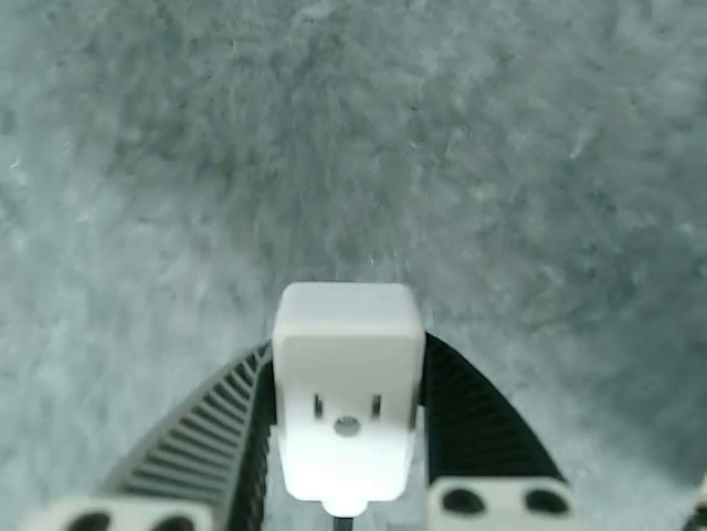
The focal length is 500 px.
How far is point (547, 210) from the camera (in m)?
0.17
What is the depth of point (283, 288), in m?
0.18
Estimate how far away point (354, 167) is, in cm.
16.4
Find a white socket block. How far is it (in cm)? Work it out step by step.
Location: (347, 340)
Edges: (277, 400), (417, 400)
Apparent size = 417 - 277 = 140 px
Real size: about 3.1 cm
Depth = focal length * real size / apparent size = 500 * 3.1 / 140 = 11.1 cm
